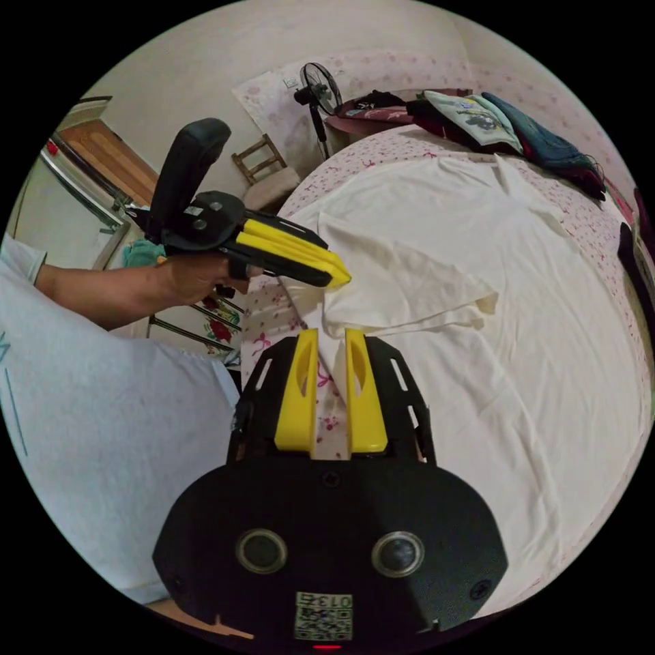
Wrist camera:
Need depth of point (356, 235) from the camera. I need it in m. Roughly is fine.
0.22 m
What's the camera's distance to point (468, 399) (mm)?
126 mm
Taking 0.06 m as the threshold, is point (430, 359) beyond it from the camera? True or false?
true
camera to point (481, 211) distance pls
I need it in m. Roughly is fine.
0.17 m
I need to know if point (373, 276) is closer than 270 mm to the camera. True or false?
true
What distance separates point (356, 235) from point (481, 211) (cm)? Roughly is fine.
18 cm
